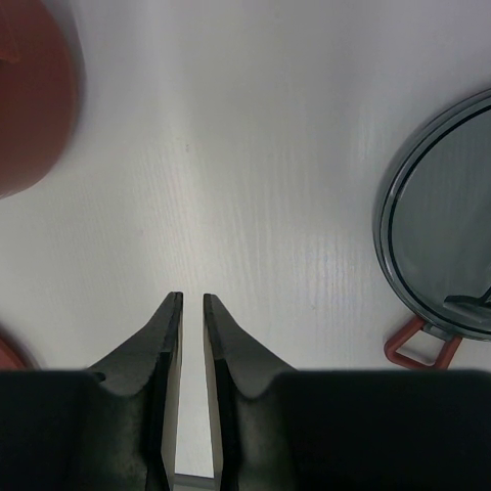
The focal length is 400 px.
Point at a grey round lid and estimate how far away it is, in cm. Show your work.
Position in the image: (448, 212)
Edge pixels: (447, 112), (447, 330)
Apparent size = 330 - 112 = 218 px
Real size ≈ 12.4 cm
Distance = focal length * real size / apparent size = 400 * 12.4 / 218 = 22.8 cm
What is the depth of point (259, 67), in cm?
22.3
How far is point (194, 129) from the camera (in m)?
0.245
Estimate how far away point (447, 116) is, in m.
0.203
